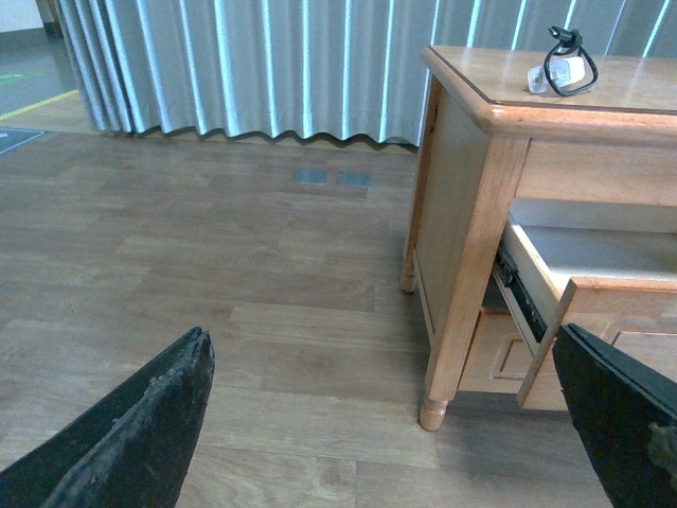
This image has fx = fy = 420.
Operator: Need depth of point <313, 285> from the camera.
Robot: 100.2 centimeters
Operator: What depth would a depth sensor at the camera report for the wood floor seen at <213, 265>?
Robot: 106.2 centimeters
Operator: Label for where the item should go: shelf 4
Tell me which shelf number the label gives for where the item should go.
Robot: The label says the item should go on shelf 4.
Operator: Depth of point <76, 412> from the viewer?
Robot: 68.8 centimeters
Operator: Estimate depth: point <75, 449>.
Robot: 6.1 centimeters
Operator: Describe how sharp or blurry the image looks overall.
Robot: Mostly sharp and clear
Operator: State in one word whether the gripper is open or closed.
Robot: Open
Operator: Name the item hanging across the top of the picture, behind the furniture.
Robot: A pale blue-grey curtain
